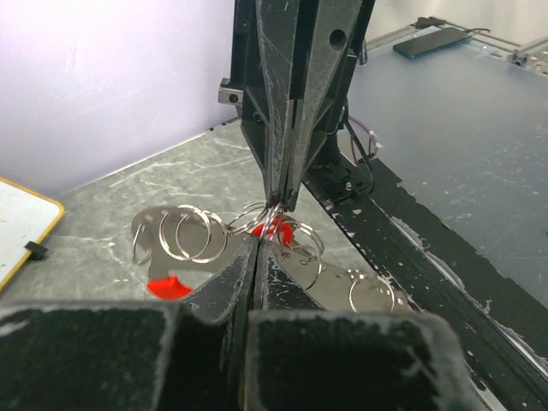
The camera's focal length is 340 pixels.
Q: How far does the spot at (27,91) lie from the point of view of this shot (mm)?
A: Approximately 579 mm
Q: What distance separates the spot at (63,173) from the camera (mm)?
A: Approximately 692 mm
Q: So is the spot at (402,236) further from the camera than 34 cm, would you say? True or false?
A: True
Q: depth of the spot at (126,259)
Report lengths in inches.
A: Approximately 20.0 in
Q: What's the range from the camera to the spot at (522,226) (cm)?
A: Approximately 41.3 cm
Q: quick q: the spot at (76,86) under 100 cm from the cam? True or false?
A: True
